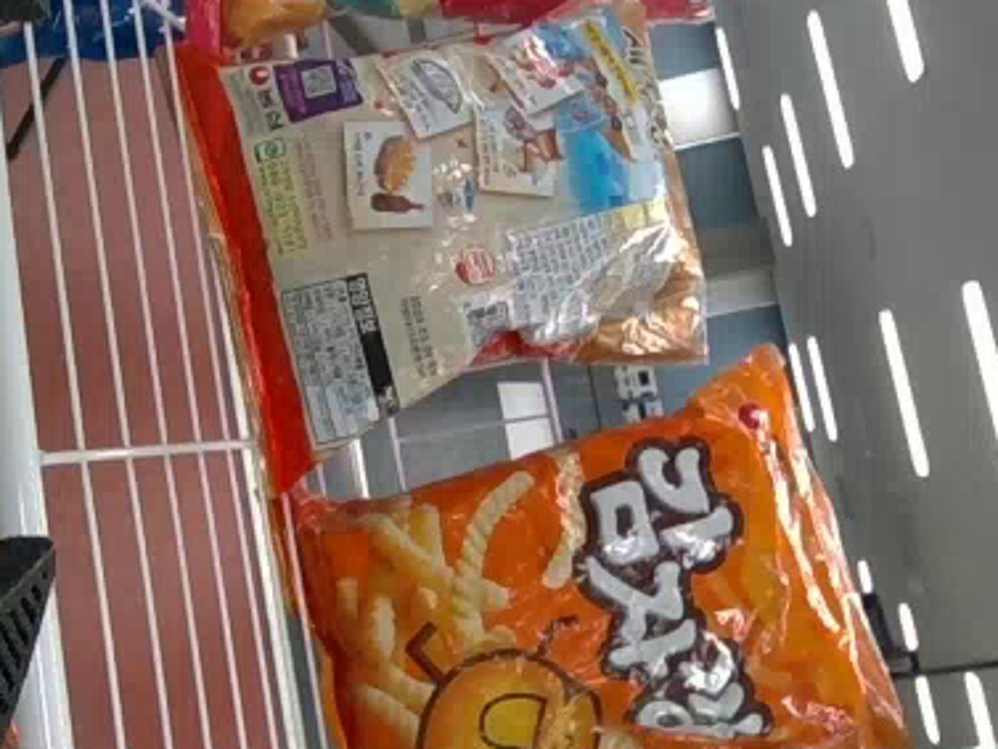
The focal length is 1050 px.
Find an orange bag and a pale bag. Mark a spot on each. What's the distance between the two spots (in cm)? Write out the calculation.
Orange bag: pixel (573, 628), depth ~ 39.3 cm
Pale bag: pixel (467, 213), depth ~ 38.6 cm
Offset across the image ~ 16.2 cm
Depth offset = 39.3 - 38.6 = 0.7 cm
Straight-line distance = sqrt(offset across the image**2 + depth offset**2) = sqrt(16.2**2 + 0.7**2) = 16.2 cm
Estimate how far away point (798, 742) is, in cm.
41.2
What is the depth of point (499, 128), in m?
0.398
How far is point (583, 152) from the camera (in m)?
0.411
